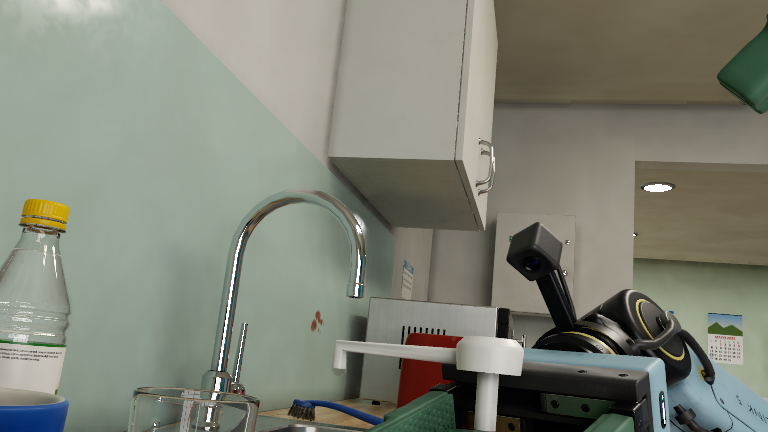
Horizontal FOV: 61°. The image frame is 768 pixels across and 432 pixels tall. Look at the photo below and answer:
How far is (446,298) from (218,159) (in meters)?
2.253

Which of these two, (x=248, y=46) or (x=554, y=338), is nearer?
(x=554, y=338)

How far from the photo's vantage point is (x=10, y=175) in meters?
0.629

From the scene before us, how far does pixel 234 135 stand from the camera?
108.3 centimetres

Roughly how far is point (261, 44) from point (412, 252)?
5.446 feet

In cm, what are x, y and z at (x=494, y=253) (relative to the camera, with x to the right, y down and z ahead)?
(51.3, 17.4, 300.6)

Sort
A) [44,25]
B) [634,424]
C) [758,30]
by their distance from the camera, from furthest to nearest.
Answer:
1. [758,30]
2. [44,25]
3. [634,424]

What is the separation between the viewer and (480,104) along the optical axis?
6.110 ft

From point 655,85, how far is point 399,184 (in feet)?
5.810

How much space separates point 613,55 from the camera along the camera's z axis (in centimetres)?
272.6

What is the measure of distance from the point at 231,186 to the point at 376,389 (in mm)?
873

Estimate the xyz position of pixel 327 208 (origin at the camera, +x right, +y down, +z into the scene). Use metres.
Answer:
(-0.083, -0.011, 0.945)

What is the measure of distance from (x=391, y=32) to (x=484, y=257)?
174.6 centimetres

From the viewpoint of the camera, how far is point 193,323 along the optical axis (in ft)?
3.222

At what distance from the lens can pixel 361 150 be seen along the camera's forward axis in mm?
1561

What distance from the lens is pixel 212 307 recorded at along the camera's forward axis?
3.405ft

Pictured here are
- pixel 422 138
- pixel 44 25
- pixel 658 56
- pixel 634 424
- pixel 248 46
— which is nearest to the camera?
pixel 634 424

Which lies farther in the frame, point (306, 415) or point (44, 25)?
point (306, 415)

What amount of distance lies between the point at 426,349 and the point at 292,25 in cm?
112.4

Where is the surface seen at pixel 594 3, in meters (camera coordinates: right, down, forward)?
(0.769, -0.776, 2.364)

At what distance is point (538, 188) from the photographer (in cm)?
318.4

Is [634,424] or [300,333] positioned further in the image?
[300,333]

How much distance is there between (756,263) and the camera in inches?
263.68
